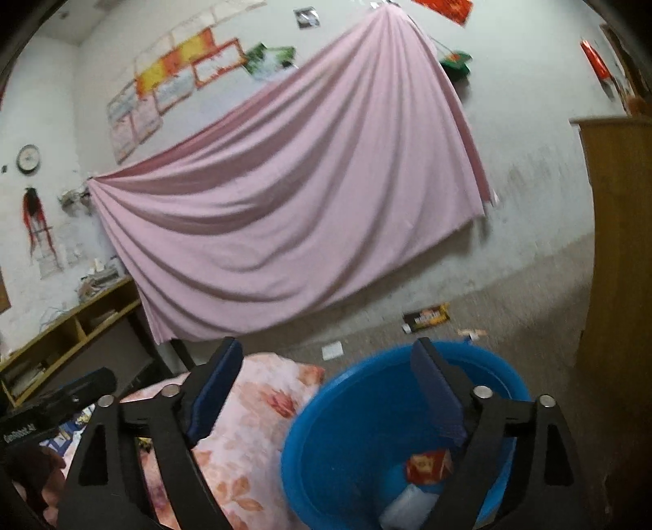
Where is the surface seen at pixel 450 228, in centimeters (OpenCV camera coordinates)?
(51.6, -17.3, 91.2)

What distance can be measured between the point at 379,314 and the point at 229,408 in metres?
0.969

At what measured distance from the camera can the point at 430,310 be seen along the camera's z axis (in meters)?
1.093

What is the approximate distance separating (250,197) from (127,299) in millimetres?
872

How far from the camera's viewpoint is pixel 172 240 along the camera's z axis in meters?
1.006

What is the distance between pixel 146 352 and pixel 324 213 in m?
1.412

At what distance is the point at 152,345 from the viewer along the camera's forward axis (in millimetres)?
1299

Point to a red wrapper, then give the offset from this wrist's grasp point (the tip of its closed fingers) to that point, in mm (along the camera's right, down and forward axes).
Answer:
[428, 465], offset (174, 285, 167)

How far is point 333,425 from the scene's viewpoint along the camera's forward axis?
0.282 metres

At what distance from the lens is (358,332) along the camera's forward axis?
3.836ft

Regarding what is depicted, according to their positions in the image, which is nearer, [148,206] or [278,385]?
[278,385]

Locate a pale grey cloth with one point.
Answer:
(408, 506)

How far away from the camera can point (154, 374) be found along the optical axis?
4.015 ft

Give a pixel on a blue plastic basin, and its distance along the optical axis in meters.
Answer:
(367, 412), 0.311 meters

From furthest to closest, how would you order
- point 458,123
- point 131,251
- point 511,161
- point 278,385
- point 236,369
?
point 131,251
point 511,161
point 458,123
point 278,385
point 236,369

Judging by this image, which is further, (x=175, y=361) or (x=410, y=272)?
(x=175, y=361)

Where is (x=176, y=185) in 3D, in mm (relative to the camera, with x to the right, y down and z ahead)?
(-660, -388, 938)

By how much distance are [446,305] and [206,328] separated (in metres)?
1.138

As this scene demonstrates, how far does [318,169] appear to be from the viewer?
0.917m

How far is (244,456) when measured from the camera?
0.191 metres
